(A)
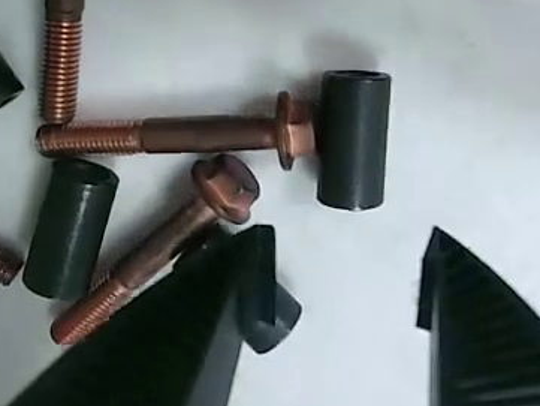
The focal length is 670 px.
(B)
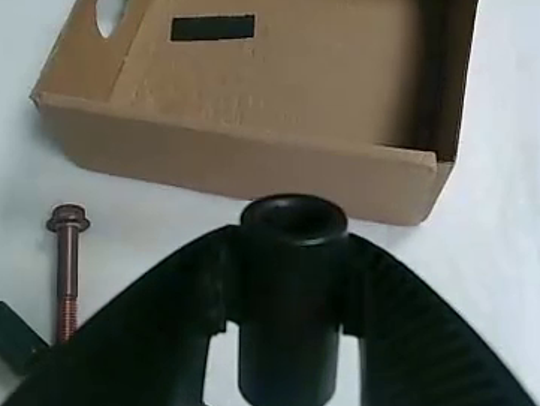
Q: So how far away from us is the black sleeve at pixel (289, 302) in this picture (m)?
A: Roughly 0.130 metres.
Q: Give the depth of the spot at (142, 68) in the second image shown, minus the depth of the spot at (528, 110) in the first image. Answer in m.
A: 0.216 metres.
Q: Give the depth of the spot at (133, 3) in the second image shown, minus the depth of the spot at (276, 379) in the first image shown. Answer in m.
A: 0.196 metres.
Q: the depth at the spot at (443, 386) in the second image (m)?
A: Roughly 0.094 metres.
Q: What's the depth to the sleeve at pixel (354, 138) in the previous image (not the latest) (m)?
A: Roughly 0.167 metres.
